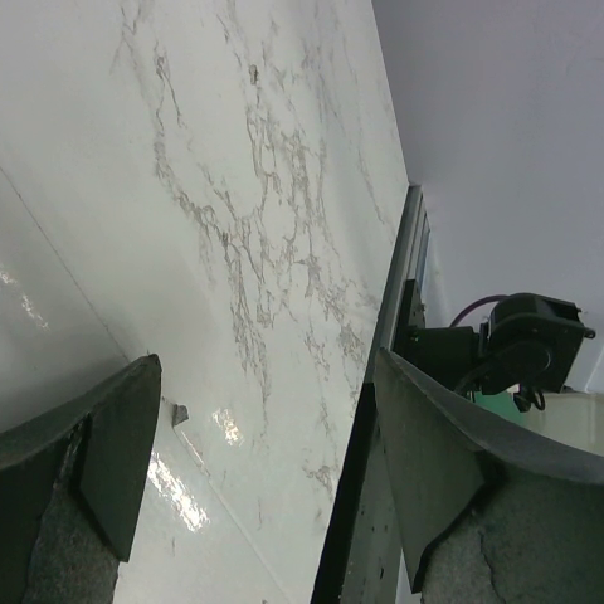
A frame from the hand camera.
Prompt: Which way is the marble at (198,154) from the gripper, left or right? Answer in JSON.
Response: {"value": "left"}

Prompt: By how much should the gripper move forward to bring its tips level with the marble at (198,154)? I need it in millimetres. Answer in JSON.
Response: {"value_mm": 89}

